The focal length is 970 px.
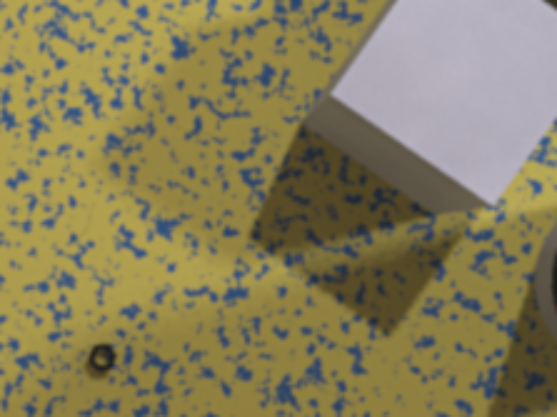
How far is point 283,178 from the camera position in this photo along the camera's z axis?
0.371m

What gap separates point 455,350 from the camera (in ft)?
1.233

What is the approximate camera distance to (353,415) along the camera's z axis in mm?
370

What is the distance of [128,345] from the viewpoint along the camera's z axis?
1.181 feet

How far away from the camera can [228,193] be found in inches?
14.48

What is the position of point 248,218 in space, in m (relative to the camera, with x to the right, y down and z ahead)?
(-0.012, 0.004, 0.368)

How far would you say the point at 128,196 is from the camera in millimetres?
363

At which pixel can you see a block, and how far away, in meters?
(453, 83), 0.318 meters

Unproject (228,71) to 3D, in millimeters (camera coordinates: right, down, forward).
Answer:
(-19, -52, 370)

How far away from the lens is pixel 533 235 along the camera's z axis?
0.382 m

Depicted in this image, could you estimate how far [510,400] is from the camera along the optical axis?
37.7cm

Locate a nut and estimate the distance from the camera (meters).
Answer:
(111,363), 0.354 meters
